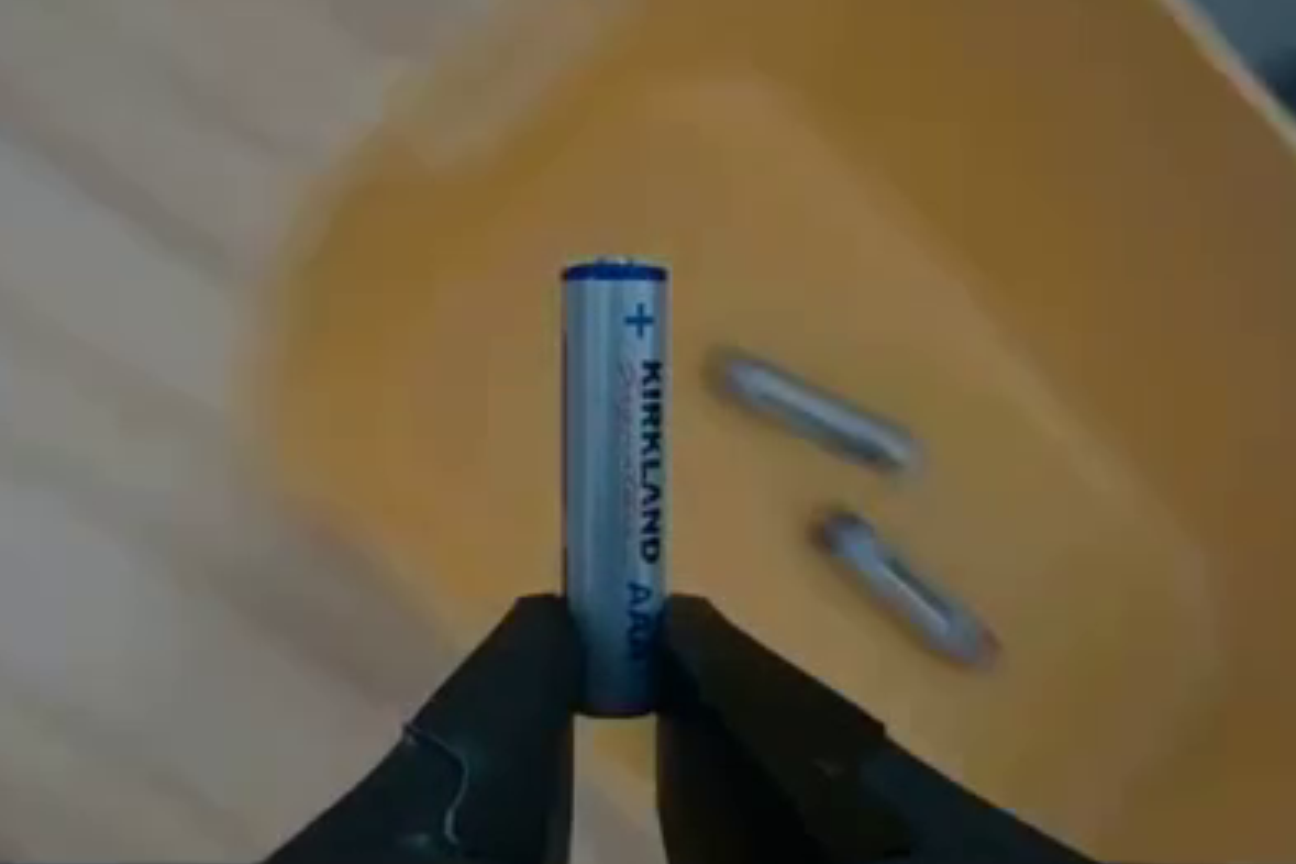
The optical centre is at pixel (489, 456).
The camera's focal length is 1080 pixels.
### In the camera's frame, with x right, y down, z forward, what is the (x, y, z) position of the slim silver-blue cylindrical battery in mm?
(10, 2, 97)

